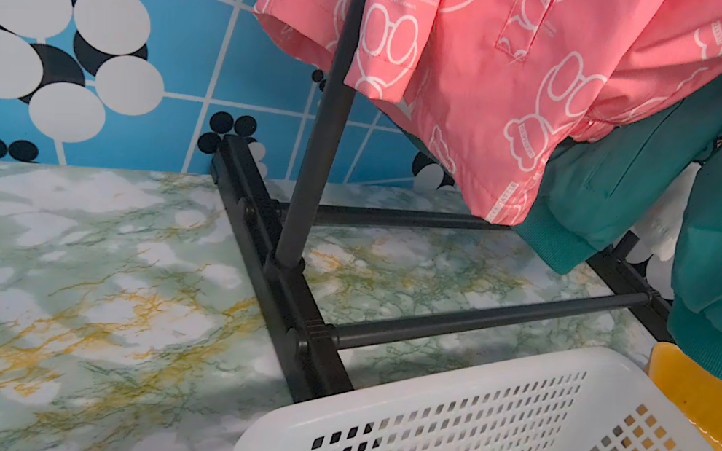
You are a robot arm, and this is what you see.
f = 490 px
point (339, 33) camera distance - 34.8 cm
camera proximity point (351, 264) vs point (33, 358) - point (33, 358)
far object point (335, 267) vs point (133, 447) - point (335, 267)
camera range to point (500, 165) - 29.8 cm
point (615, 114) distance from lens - 32.5 cm
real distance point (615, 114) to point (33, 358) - 41.4 cm
